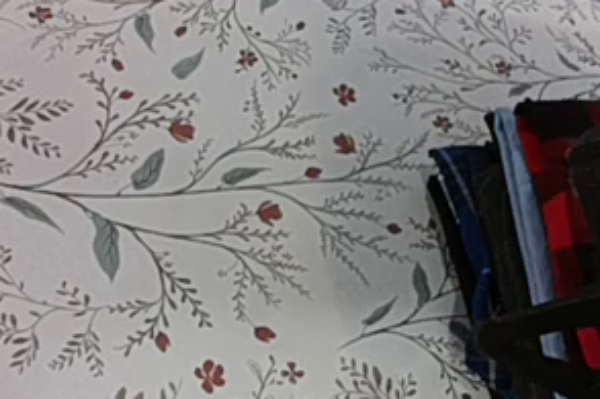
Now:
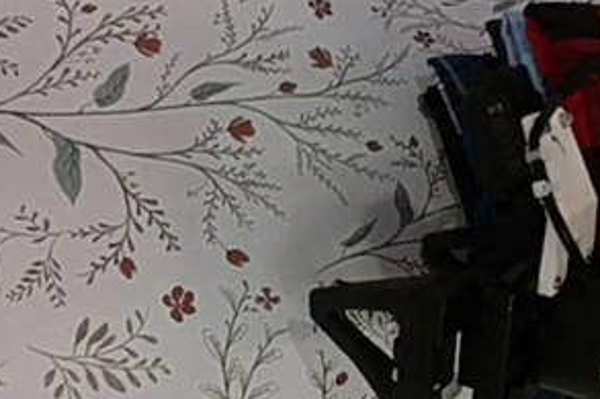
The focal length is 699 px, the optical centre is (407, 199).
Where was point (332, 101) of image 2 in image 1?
[355, 185]
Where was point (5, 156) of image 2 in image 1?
[48, 234]
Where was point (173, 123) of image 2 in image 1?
[205, 206]
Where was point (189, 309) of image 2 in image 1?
[219, 382]
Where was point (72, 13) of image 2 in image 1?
[110, 98]
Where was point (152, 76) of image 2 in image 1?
[186, 161]
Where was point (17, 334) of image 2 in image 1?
out of view
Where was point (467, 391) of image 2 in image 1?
out of view
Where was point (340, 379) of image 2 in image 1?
out of view
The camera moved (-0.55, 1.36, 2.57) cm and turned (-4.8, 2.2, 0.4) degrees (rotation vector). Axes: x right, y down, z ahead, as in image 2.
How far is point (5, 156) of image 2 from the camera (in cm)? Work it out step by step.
Same point in image 1: (48, 234)
Lens distortion: too large to triangulate
Depth ≈ 31.4 cm
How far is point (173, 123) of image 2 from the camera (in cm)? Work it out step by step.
Same point in image 1: (205, 206)
Lens distortion: too large to triangulate
Depth ≈ 36.2 cm
